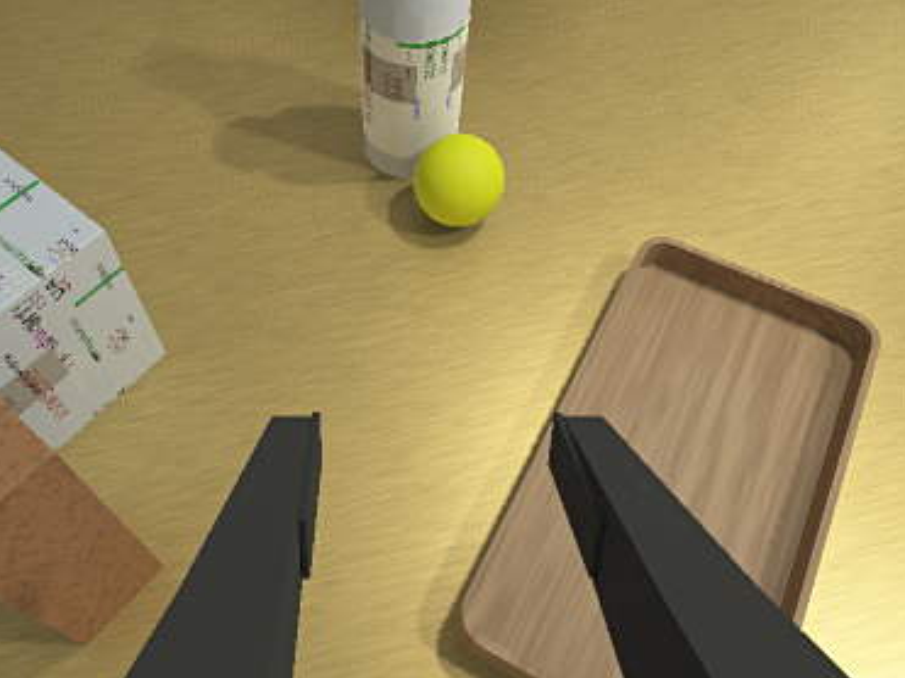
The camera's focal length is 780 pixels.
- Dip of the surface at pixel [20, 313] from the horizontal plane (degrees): 89°
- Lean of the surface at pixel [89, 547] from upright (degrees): 0°
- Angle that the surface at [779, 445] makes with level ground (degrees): 0°
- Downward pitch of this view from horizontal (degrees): 59°
